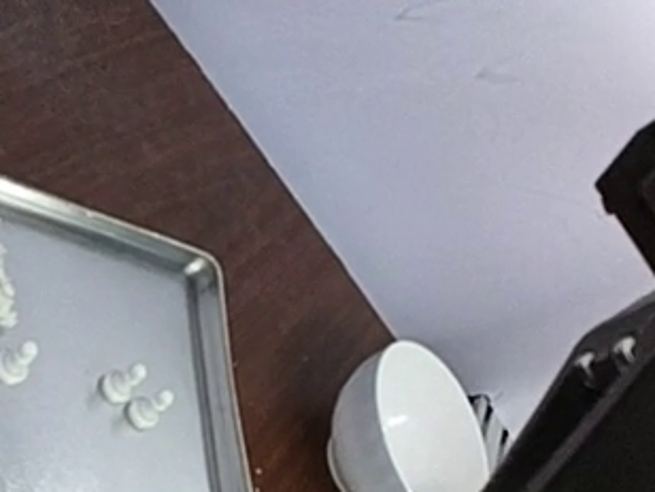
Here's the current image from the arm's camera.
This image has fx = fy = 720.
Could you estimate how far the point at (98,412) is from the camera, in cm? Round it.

31

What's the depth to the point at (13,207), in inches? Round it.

13

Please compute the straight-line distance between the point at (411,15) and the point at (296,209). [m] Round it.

0.17

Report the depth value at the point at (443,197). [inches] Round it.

23

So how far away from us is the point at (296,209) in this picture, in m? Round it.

0.54

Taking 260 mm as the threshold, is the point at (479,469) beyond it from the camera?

Yes.

